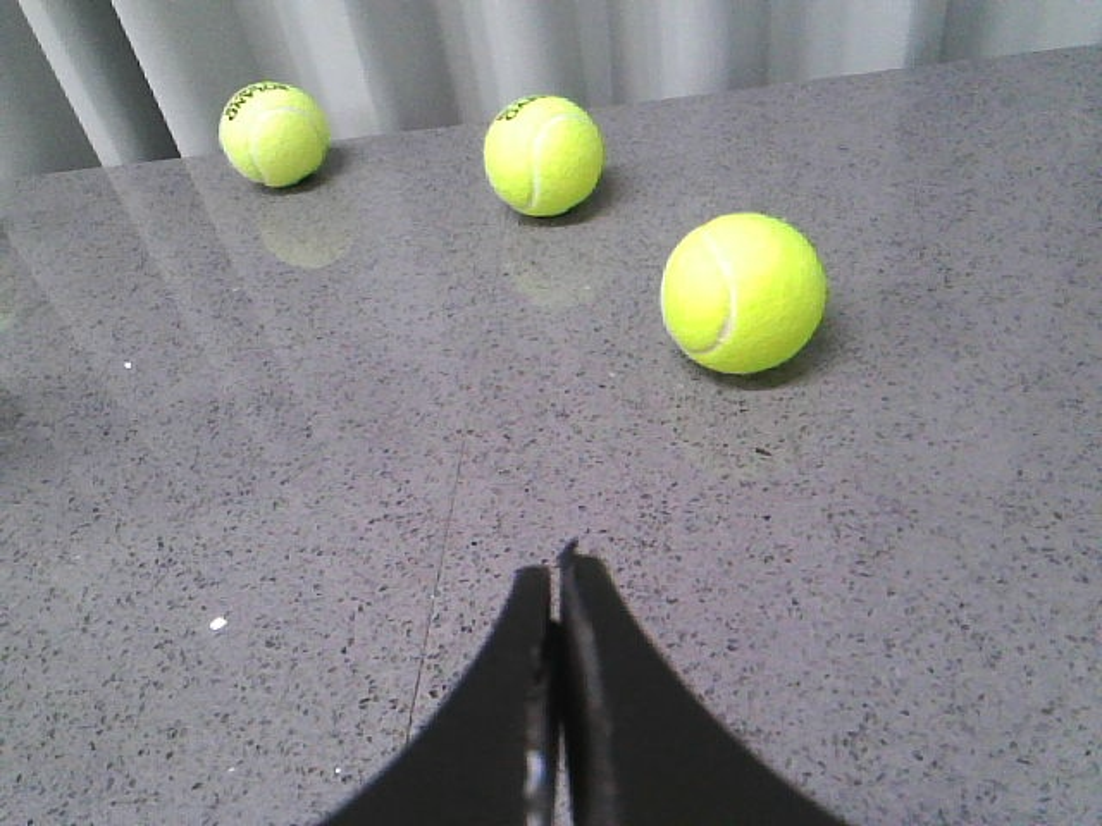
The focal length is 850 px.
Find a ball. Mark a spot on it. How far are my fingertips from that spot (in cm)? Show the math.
Where the fingertips would meet: at (567, 625), depth: about 11.7 cm
Ball: at (744, 279), depth: about 33.1 cm
Forward = object depth - fingertip depth = 33.1 - 11.7 = 21.4 cm
Right of the fingertips: about 7.5 cm
Down from the fingertips: about -7.6 cm
Total distance = sqrt(forward^2 + right^2 + down^2) = sqrt(21.4^2 + 7.5^2 + (-7.6)^2) = 23.9 cm
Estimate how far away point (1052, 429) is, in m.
0.320
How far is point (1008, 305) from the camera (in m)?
0.379
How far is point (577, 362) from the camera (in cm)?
39.2
